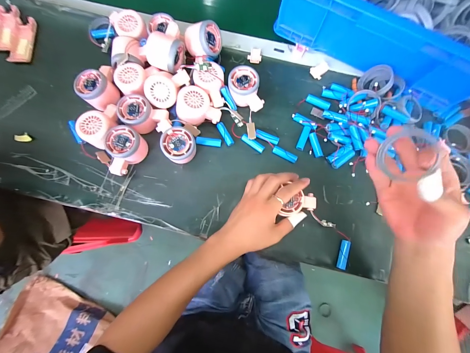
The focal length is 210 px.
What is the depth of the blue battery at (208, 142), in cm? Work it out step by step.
Edges: (195, 140), (221, 143)
True size ≈ 5.1 cm
Size in the image = √((221 − 195)² + (143 − 140)²) = 26 px
Distance from the camera = focal length × true size / size in the image = 210 × 5.1 / 26 = 41.2 cm
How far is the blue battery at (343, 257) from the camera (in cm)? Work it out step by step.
Edges: (346, 240), (340, 269)
True size ≈ 5.5 cm
Size in the image = √((346 − 340)² + (269 − 240)²) = 30 px
Distance from the camera = focal length × true size / size in the image = 210 × 5.5 / 30 = 38.5 cm
